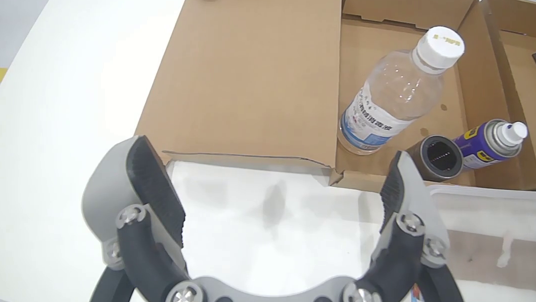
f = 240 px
Query: Depth reading at the bin, in mm?
Result: 301
Query: Grasp planning: width of the purple spray can, in mm?
Result: 43
